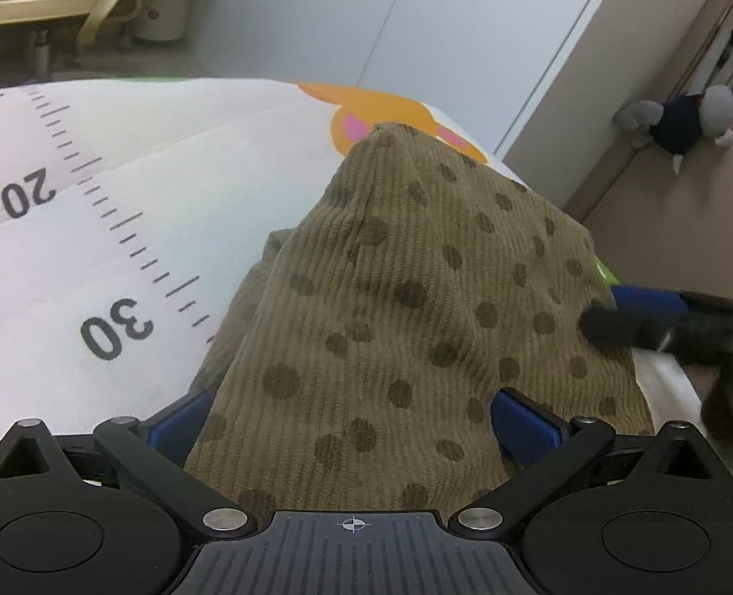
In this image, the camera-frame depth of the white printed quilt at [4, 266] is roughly 0.145 meters.
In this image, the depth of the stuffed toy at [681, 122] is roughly 0.713 meters.
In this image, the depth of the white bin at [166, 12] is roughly 1.272 meters.
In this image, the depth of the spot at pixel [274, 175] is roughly 0.249 meters.
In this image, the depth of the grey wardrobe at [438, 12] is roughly 0.664 meters.
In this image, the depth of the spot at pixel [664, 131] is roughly 0.756 meters.
